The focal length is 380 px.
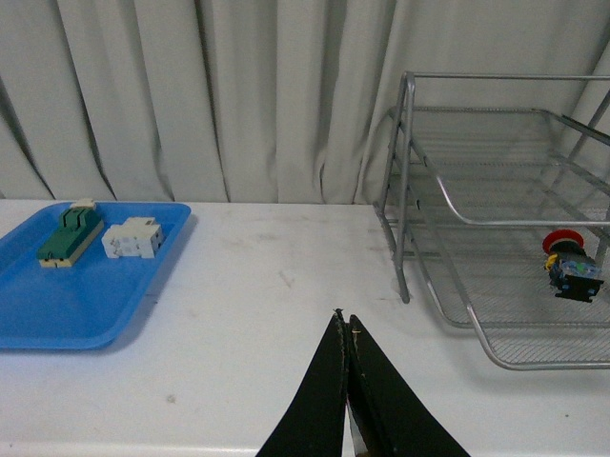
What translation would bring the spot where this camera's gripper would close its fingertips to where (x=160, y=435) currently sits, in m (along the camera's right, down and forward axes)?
(-0.141, 0.163, 0.244)

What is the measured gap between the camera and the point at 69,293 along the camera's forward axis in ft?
1.648

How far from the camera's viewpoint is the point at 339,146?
0.642 m

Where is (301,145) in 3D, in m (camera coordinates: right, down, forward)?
(-0.005, -0.149, 0.638)

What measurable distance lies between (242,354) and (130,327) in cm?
14.6

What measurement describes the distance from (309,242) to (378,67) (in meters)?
0.289

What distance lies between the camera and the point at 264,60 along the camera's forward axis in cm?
56.8

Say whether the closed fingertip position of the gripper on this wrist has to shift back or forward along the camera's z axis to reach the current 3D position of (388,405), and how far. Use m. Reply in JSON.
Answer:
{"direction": "back", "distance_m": 0.034}

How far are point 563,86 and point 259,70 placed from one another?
18.55 inches

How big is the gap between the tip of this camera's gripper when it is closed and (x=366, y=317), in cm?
39.0

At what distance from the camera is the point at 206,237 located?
0.628 m

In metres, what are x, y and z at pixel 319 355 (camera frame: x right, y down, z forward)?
(0.003, 0.026, 0.081)

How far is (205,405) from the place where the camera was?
14.63 inches

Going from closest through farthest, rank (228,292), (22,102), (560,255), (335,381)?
1. (335,381)
2. (560,255)
3. (228,292)
4. (22,102)

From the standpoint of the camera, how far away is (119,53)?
0.553 metres

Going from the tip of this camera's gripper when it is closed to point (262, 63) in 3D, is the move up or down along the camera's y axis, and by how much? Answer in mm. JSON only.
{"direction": "up", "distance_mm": 278}

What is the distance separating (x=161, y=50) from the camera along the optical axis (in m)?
0.547

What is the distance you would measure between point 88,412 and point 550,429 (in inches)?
17.31

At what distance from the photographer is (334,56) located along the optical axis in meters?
0.568

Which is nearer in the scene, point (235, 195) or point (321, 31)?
point (321, 31)

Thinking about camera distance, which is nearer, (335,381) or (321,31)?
(335,381)

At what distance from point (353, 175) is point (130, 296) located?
41.1 centimetres

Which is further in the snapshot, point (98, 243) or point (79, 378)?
point (98, 243)

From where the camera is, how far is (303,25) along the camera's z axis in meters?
0.527

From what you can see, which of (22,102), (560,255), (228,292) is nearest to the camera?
(560,255)

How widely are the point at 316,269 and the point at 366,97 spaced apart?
11.03 inches

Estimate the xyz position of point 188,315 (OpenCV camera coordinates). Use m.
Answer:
(-0.146, 0.102, 0.475)
